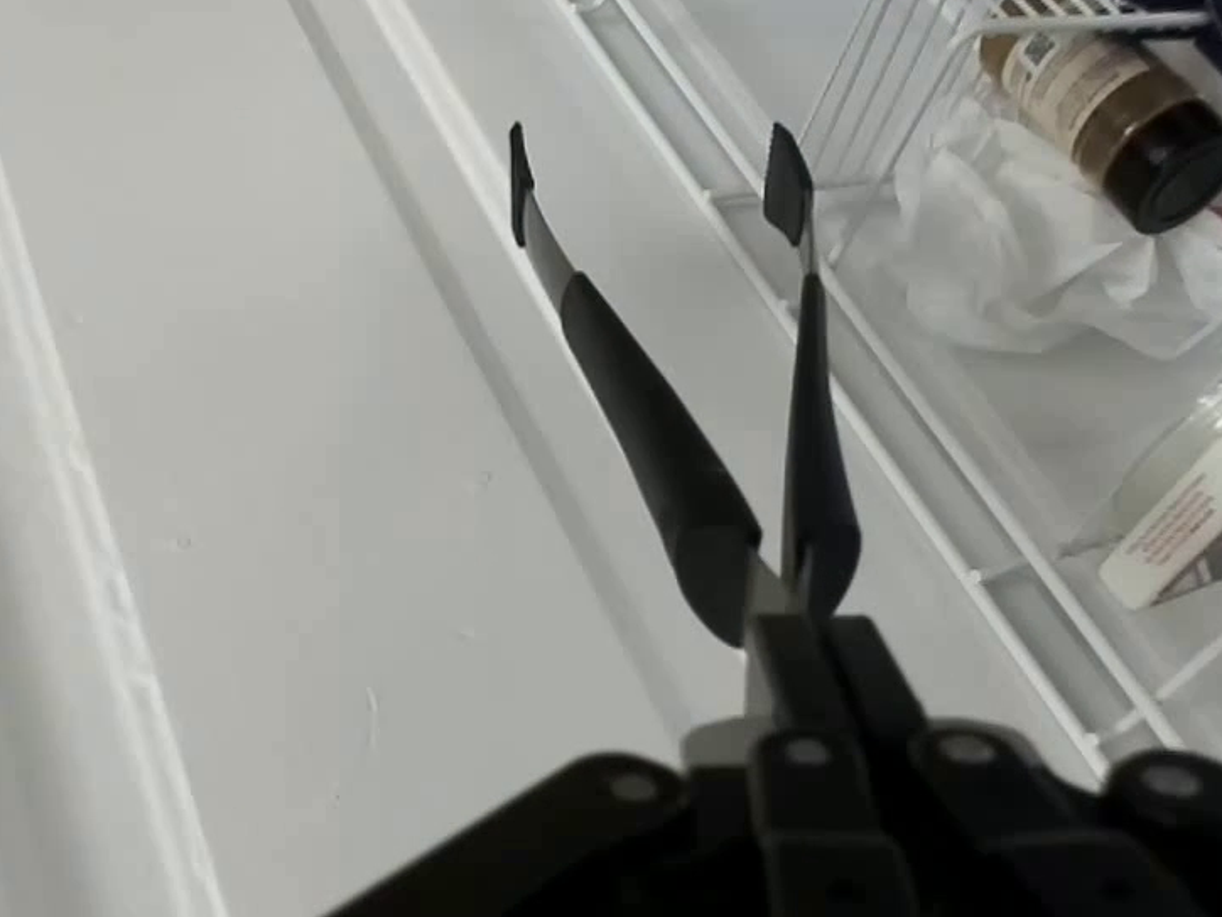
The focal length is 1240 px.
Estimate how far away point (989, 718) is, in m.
0.382
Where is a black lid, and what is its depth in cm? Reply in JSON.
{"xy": [1178, 161], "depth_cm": 42.6}
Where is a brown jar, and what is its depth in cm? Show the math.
Pixel: (1111, 107)
Edge pixels: (1035, 32), (1209, 203)
Size in pixels = sqrt((1209 - 1035)**2 + (203 - 32)**2) = 244 px
Actual size ~ 8.9 cm
Depth = focal length * actual size / size in pixels = 1240 * 8.9 / 244 = 45.2 cm
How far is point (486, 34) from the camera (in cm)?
54.0
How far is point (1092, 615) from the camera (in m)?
0.411
